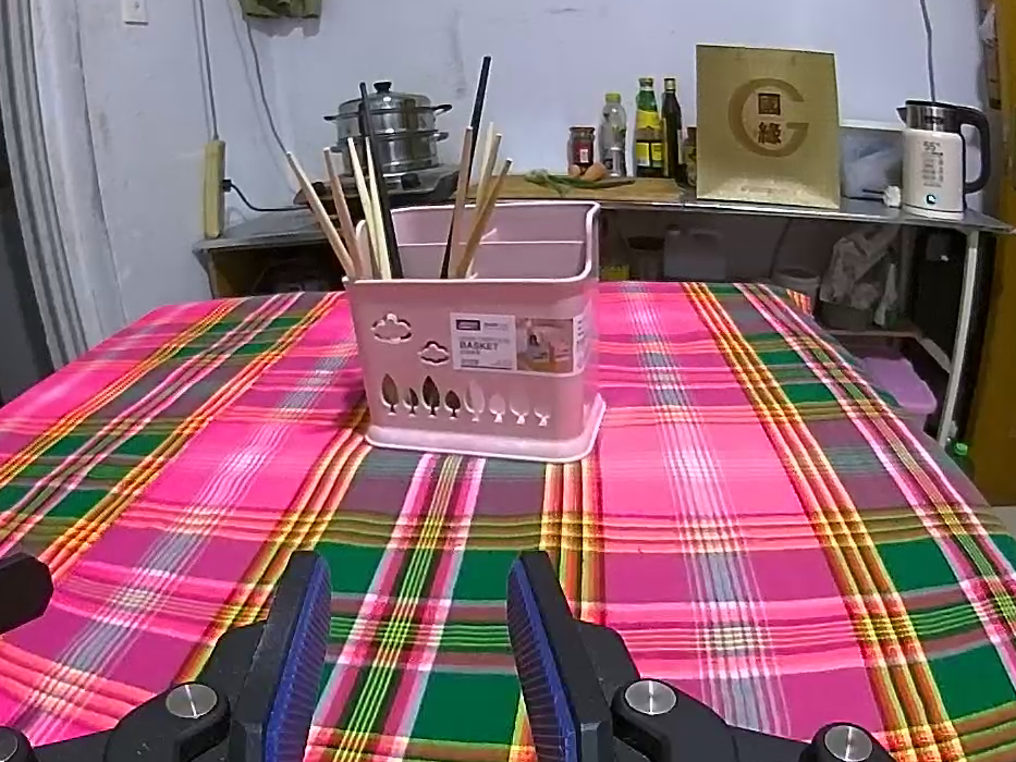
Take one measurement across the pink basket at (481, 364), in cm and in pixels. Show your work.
Actual size ≈ 14.2 cm
Edge pixels: (356, 336), (594, 330)
Apparent size = sqrt((594 - 356)^2 + (336 - 330)^2) = 238 px
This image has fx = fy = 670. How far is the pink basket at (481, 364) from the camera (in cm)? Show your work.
Distance = focal length * actual size / apparent size = 670 * 14.2 / 238 = 40.0 cm
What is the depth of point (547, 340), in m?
0.36
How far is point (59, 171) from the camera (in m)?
1.17
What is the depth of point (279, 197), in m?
1.79
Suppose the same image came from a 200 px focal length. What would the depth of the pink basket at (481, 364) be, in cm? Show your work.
Distance = focal length * actual size / apparent size = 200 * 14.2 / 238 = 11.9 cm
